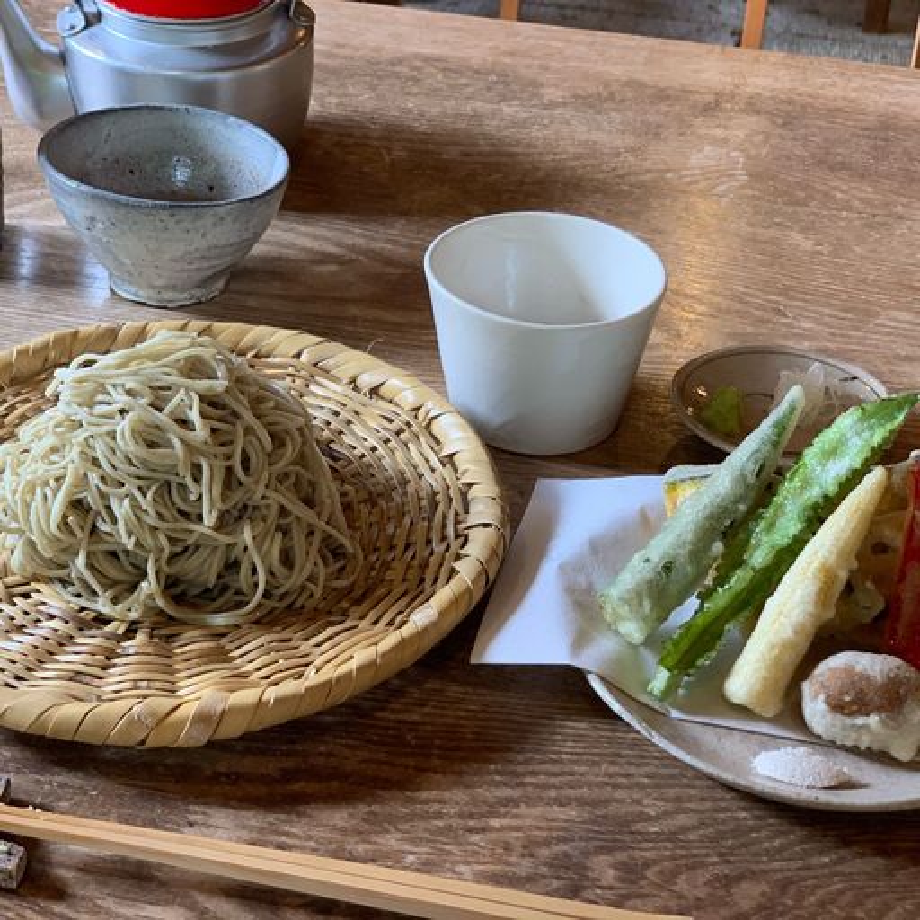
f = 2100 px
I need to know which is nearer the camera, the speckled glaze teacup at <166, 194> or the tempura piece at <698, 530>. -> the tempura piece
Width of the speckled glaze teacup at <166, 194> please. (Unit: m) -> 0.096 m
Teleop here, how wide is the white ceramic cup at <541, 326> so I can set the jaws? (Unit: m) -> 0.089 m
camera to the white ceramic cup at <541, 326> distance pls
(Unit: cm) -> 73.2 cm
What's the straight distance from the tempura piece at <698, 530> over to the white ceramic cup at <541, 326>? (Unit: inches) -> 4.2 in
